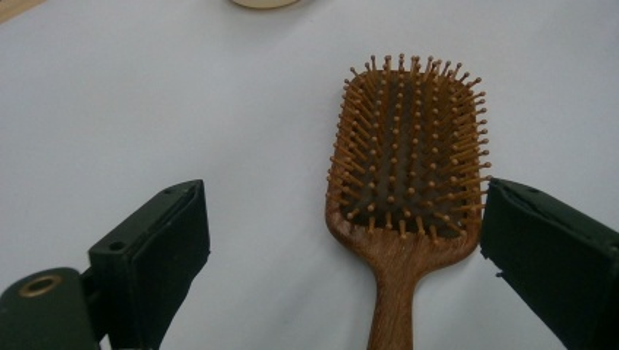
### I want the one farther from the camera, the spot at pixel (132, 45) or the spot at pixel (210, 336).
the spot at pixel (132, 45)

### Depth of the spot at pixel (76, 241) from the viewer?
19.1 centimetres

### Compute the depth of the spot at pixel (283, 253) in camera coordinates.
17.8 centimetres

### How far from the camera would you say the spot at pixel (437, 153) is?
17.0 centimetres

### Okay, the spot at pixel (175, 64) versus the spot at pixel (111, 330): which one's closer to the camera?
the spot at pixel (111, 330)

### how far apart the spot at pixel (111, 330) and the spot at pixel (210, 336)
11.2 centimetres

